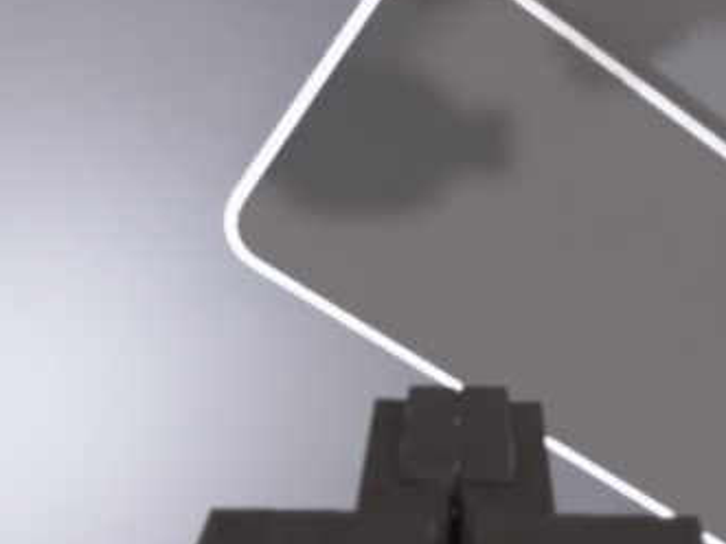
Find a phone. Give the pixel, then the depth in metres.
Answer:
[588, 259], 0.206 metres

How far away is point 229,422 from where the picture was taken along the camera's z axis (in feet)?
0.74

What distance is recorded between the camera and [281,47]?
200mm

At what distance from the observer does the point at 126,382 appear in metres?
0.22

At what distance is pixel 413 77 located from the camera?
19.4 cm

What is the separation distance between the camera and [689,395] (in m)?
0.22

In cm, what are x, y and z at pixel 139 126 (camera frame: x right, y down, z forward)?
(-4.4, -2.9, 20.5)

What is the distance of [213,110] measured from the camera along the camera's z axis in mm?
204

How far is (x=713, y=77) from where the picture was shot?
0.20 meters

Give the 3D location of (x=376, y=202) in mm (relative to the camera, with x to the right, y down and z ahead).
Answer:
(3, -14, 202)

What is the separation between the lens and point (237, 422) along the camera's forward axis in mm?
225
